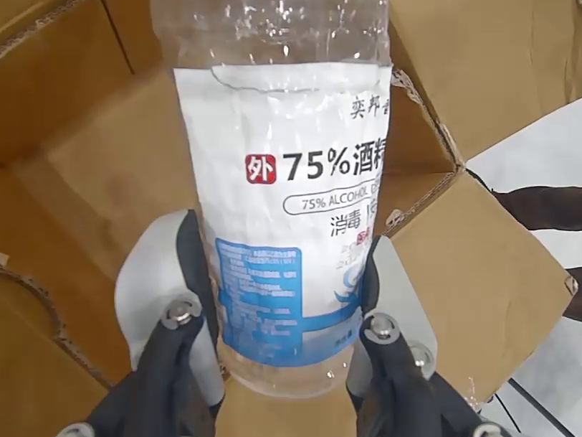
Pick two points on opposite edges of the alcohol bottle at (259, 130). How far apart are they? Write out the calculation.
Real size ≈ 5.5 cm
Endpoints: (186, 133), (388, 126)
Size in pixels = √((388 − 186)² + (133 − 126)²) = 202 px
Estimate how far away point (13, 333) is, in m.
0.180
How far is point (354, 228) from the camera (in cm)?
10.0
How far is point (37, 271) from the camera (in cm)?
22.9
